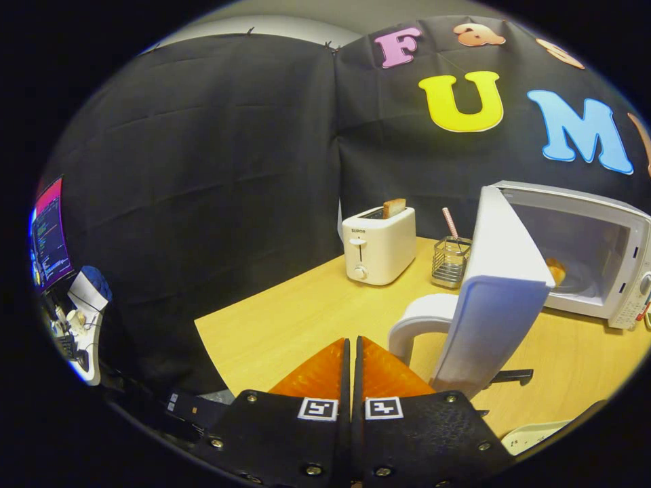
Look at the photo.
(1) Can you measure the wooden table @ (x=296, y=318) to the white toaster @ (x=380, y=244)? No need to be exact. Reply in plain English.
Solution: Roughly 0.24 m in a straight line.
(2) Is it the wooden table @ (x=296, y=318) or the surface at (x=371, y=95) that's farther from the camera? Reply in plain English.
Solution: The surface at (x=371, y=95) is the more distant one.
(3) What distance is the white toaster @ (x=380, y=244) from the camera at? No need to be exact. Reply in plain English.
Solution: 0.44 m from the camera.
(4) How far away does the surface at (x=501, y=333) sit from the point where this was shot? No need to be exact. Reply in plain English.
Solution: The camera is 0.07 m from the surface at (x=501, y=333).
